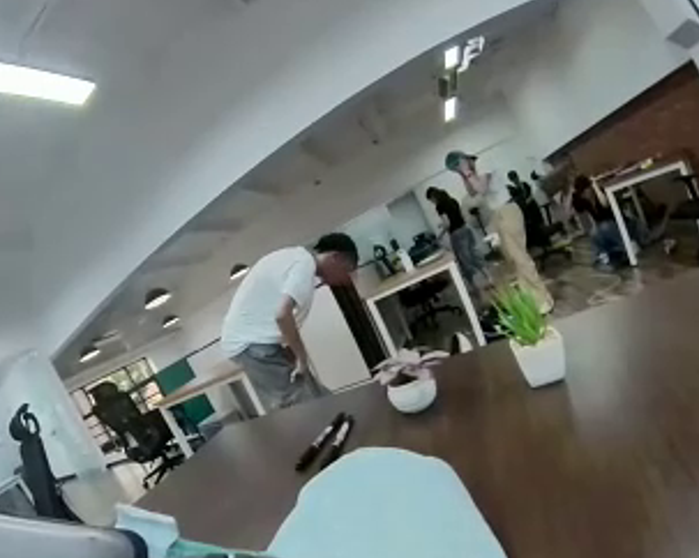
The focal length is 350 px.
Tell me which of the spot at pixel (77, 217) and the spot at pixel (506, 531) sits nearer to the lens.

the spot at pixel (506, 531)

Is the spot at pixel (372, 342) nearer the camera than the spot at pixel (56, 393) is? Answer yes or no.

yes

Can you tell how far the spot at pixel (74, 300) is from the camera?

3.62 m

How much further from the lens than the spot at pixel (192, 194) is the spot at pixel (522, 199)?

1.78 m

